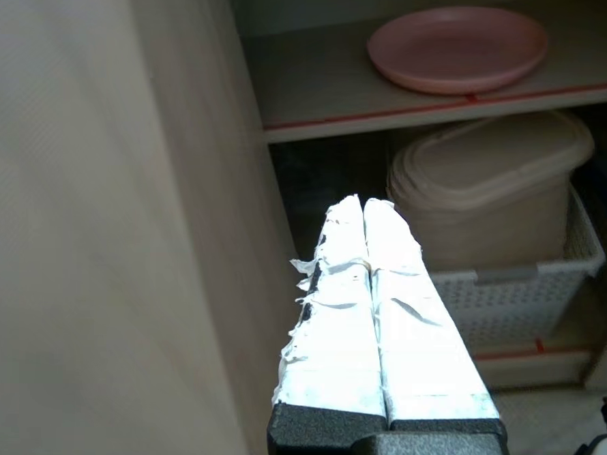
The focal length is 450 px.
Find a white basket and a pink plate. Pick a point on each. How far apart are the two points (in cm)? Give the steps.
White basket: at (505, 303), depth ≈ 62.9 cm
Pink plate: at (450, 50), depth ≈ 54.0 cm
Difference across the image ≈ 33.6 cm
Depth difference = 62.9 - 54.0 = 8.9 cm
Distance = √(difference across the image² + depth difference²) = √(33.6² + 8.9²) = 34.8 cm
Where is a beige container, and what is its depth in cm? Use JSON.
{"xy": [480, 175], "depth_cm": 52.5}
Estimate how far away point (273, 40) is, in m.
0.626
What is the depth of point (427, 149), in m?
0.571
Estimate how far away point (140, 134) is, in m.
0.204
